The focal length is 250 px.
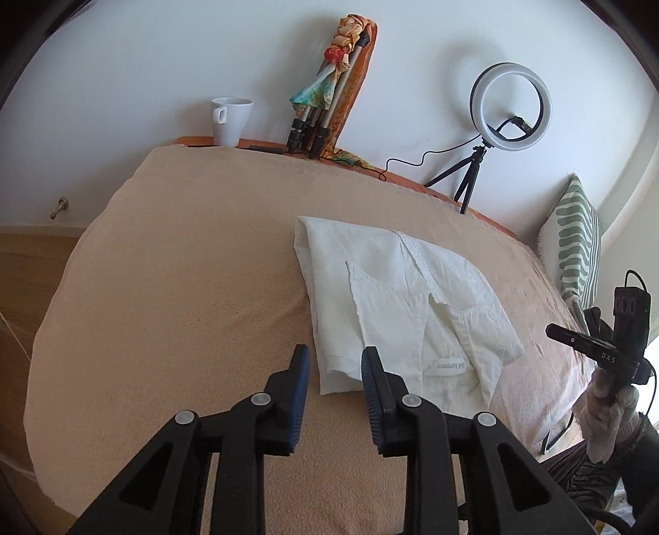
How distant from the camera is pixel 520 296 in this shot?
434 millimetres

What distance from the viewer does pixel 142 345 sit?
0.515ft

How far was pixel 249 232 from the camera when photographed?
0.902ft

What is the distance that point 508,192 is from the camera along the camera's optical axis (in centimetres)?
67.1

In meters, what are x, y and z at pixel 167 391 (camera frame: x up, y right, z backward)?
(-0.081, -0.123, -0.146)

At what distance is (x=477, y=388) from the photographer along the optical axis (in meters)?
0.220

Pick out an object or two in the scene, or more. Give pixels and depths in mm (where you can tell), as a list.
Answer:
- beige blanket [185, 296]: 199 mm
- stand [511, 103]: 416 mm
- coloured scarf [330, 87]: 357 mm
- striped cushion [577, 239]
- small white shirt [396, 296]: 226 mm
- white mug [230, 120]: 364 mm

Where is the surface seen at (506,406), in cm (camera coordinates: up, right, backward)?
(-16.0, 22.5, -24.0)

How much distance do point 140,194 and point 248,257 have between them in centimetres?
20.1

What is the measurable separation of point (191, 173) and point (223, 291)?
230 millimetres

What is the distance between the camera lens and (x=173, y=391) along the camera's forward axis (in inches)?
5.81

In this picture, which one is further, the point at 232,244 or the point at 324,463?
the point at 232,244

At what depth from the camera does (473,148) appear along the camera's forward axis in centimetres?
52.6

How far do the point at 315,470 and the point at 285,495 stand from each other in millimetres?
31

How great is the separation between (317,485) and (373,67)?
25.29 inches

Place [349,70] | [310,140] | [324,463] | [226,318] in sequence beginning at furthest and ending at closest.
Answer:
[310,140]
[349,70]
[226,318]
[324,463]

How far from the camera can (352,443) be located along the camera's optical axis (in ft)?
0.555

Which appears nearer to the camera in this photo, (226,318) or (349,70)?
(226,318)
